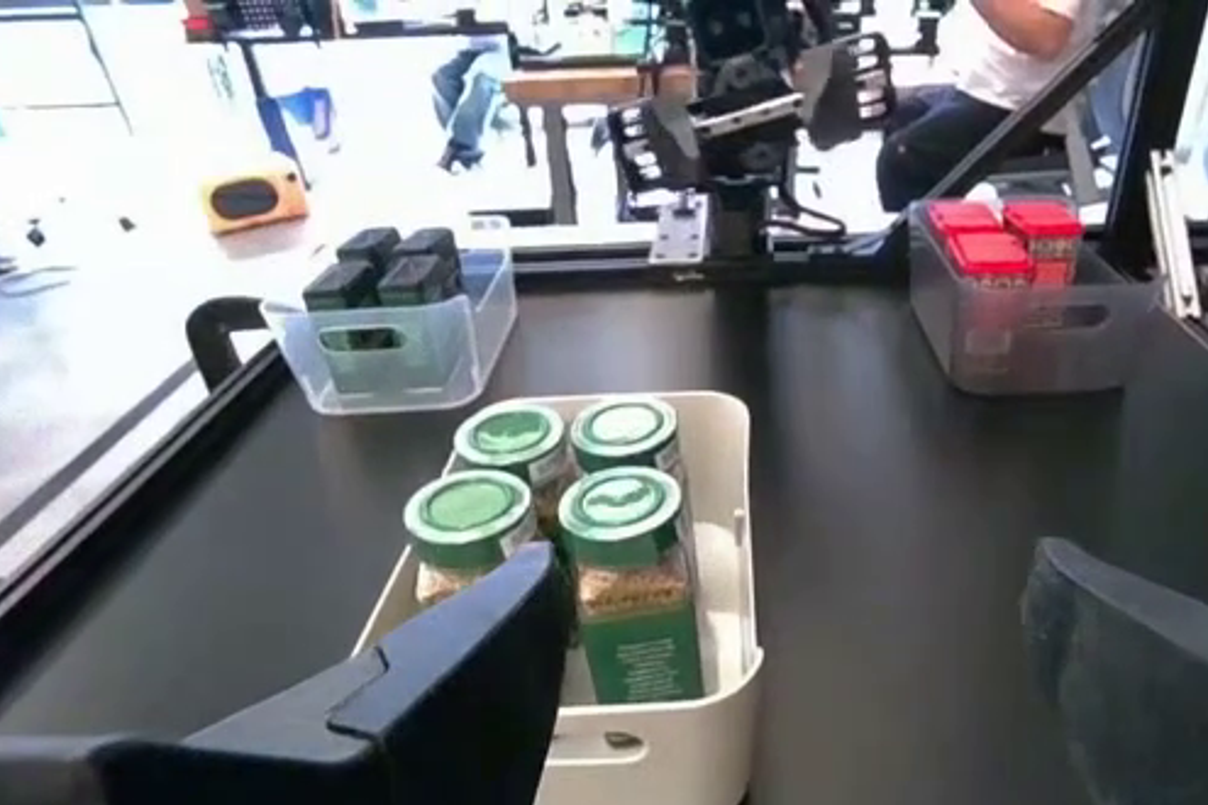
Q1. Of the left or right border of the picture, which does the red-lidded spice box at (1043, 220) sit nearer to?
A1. Right.

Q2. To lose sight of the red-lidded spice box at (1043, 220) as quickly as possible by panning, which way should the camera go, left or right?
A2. Left.

